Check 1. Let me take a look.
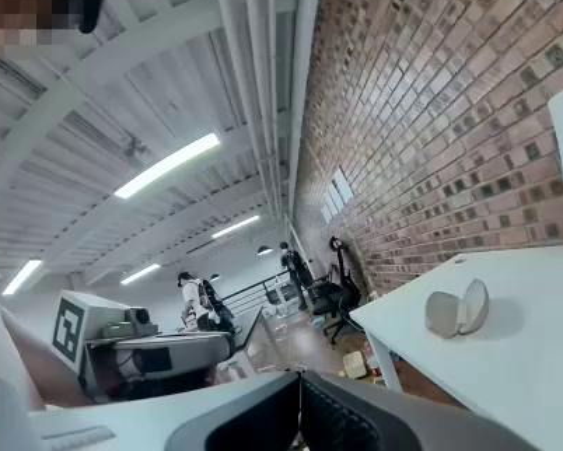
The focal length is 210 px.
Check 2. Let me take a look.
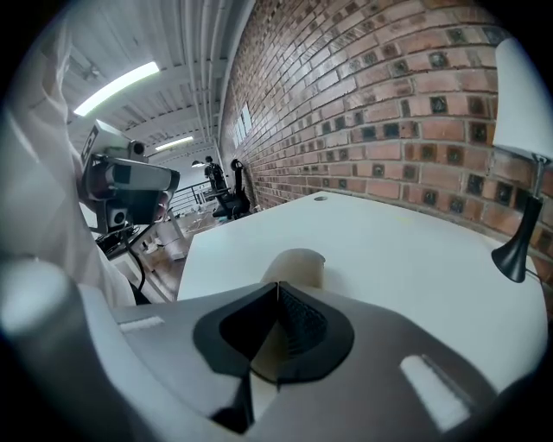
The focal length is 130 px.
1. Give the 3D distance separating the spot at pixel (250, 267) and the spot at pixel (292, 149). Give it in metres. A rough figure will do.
roughly 0.7 metres
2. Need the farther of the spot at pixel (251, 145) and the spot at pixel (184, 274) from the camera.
the spot at pixel (251, 145)
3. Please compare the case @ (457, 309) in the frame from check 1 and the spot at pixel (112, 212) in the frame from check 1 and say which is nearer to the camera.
the case @ (457, 309) in the frame from check 1
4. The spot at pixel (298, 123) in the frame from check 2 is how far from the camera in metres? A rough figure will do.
roughly 0.6 metres
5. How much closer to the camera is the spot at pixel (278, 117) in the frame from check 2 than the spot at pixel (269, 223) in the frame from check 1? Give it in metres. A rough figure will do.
4.1 metres
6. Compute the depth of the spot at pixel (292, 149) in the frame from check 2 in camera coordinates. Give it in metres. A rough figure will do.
roughly 0.7 metres
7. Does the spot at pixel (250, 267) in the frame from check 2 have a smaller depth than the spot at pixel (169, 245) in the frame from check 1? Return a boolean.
true
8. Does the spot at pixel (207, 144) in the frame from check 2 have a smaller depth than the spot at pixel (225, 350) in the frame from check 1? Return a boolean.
false
